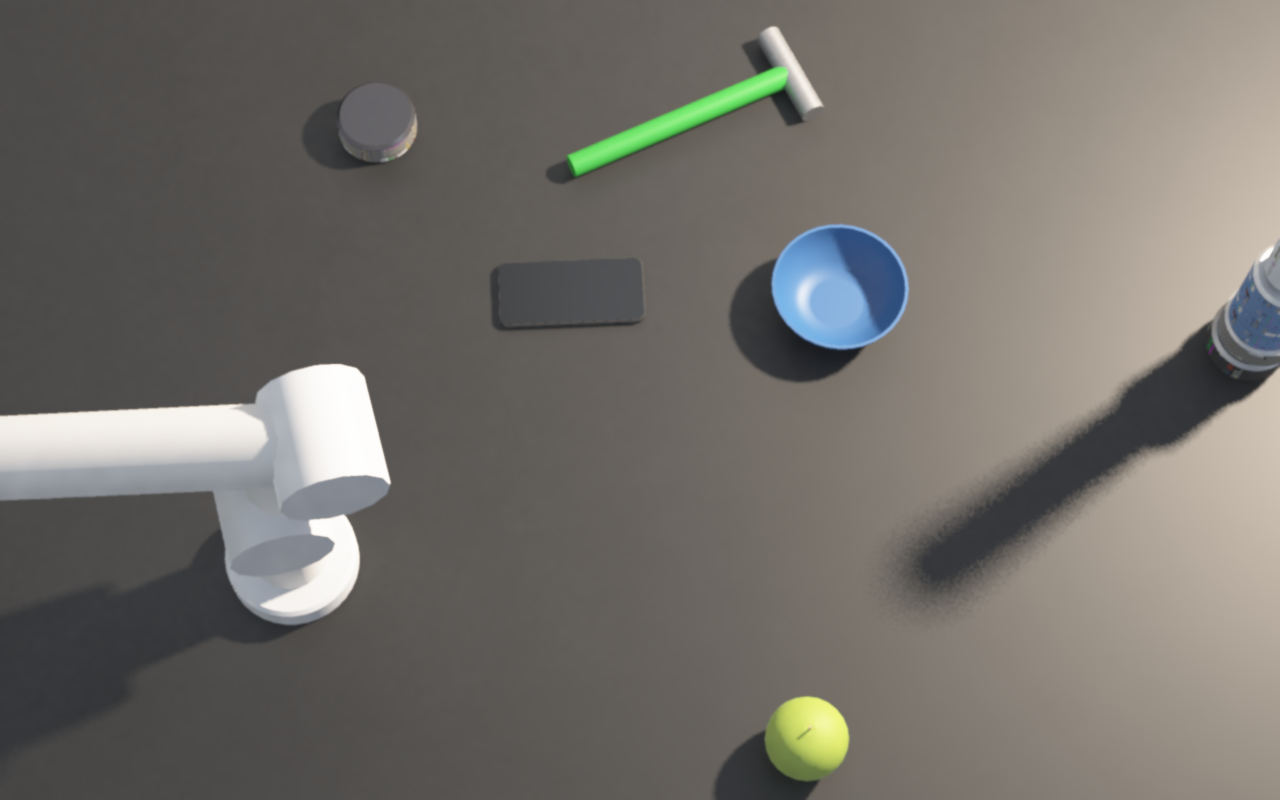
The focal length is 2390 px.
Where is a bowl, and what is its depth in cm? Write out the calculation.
Pixel: (840, 287)
Opposite edges: (772, 287), (907, 287)
Apparent size = 907 - 772 = 135 px
Real size ~ 14.2 cm
Distance from the camera = focal length * real size / apparent size = 2390 * 14.2 / 135 = 251.4 cm
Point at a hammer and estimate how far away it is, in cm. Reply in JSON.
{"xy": [710, 107], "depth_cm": 259.9}
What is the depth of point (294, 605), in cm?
237.0
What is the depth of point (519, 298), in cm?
252.8
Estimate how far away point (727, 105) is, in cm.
260.4
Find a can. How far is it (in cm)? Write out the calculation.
Pixel: (376, 122)
Opposite edges: (377, 82), (377, 162)
Apparent size = 162 - 82 = 80 px
Real size ~ 9.0 cm
Distance from the camera = focal length * real size / apparent size = 2390 * 9.0 / 80 = 268.9 cm
